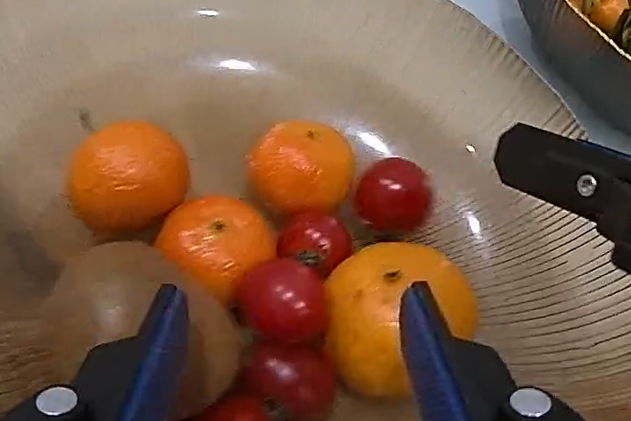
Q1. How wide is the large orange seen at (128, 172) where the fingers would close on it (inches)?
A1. 1.7 in

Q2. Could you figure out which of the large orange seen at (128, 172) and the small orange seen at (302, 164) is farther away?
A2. the small orange

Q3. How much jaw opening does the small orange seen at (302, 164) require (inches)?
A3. 1.7 in

